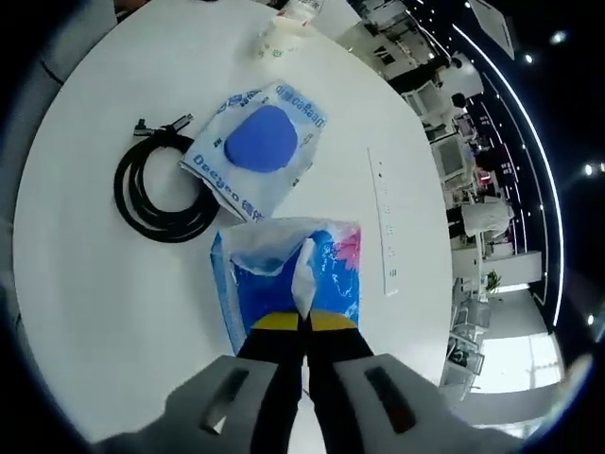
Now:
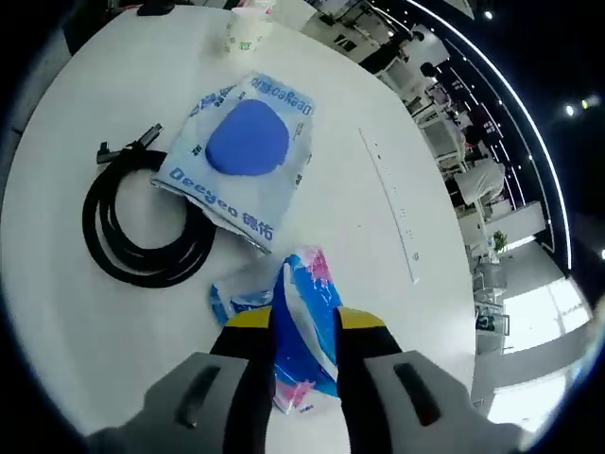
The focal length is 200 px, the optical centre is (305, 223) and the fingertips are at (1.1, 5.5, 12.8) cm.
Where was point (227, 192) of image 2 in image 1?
[234, 181]
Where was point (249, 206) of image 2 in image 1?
[249, 196]
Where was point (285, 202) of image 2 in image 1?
[280, 199]
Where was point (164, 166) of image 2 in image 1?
[189, 151]
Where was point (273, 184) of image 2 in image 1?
[273, 182]
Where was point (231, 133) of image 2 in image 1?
[248, 133]
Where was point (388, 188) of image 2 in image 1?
[381, 205]
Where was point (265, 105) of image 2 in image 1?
[282, 112]
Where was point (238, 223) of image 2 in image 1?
[238, 207]
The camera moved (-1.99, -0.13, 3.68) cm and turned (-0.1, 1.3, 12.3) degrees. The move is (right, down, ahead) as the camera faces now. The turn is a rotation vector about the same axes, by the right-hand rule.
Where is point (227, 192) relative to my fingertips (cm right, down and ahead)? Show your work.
Match in image 1: (234, 181)
Lens distortion: small
Without the rotation = (234, 181) rotated by (0.1, -1.3, -12.3) degrees = (221, 197)
Parallax in x = 221 − 227 = -6 px, too small to triangulate
Depth ≈ 14.4 cm
Right of the camera ≈ -6.0 cm
Down from the camera ≈ -2.4 cm
From the fingertips = (right, down, depth) − fingertips = (-6.0, -2.4, 14.4) − (1.1, 5.5, 12.8) = (-7.1, -7.9, 1.6) cm
Between the fingers? no
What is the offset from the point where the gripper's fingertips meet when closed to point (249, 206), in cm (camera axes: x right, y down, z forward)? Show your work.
Match in image 1: (249, 196)
Lens distortion: small
Without the rotation = (249, 196) rotated by (0.1, -1.3, -12.3) degrees = (240, 209)
Parallax in x = 240 − 249 = -9 px, too small to triangulate
Depth ≈ 15.2 cm
Right of the camera ≈ -4.4 cm
Down from the camera ≈ -1.4 cm
From the fingertips = (right, down, depth) − fingertips = (-4.4, -1.4, 15.2) − (1.1, 5.5, 12.8) = (-5.5, -6.9, 2.4) cm
Between the fingers? no
